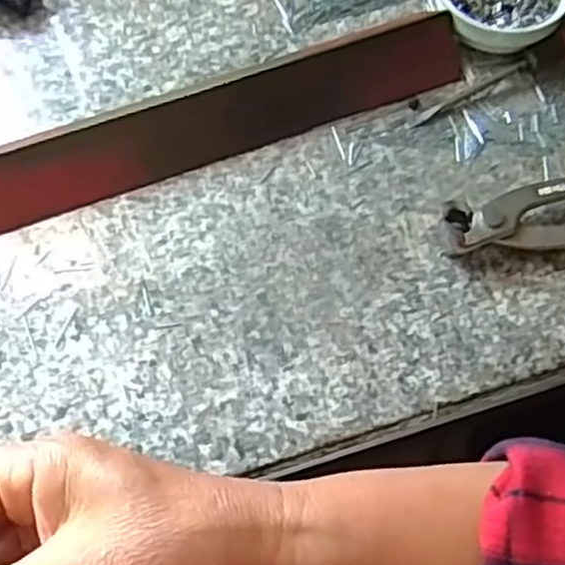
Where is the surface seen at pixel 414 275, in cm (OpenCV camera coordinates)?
(6.5, -0.3, 37.2)

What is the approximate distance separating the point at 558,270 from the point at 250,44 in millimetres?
209

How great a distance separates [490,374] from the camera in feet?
1.15

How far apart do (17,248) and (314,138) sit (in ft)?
0.53

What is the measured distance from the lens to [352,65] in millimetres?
404

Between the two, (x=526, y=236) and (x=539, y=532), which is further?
(x=526, y=236)

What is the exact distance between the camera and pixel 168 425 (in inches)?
13.49

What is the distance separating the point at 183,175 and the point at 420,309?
13.9cm

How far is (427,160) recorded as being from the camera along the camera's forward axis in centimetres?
40.2

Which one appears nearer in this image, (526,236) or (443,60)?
(526,236)

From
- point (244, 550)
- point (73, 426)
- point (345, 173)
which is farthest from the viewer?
point (345, 173)

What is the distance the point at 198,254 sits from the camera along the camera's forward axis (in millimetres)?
380

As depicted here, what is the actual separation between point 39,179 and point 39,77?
8.7 cm

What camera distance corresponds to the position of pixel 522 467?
0.26m

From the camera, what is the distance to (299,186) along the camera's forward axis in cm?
39.6

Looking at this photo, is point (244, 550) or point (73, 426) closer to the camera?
point (244, 550)

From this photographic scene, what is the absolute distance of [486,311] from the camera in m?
0.36

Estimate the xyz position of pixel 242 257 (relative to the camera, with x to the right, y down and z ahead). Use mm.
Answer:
(-19, -12, 378)

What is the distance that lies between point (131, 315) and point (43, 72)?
0.16m

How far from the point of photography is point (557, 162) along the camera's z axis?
40.1 centimetres

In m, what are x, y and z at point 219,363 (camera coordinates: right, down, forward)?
(-0.029, 0.038, 0.355)

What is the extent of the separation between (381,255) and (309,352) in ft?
0.20

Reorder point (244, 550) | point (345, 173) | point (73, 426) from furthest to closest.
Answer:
point (345, 173) > point (73, 426) > point (244, 550)
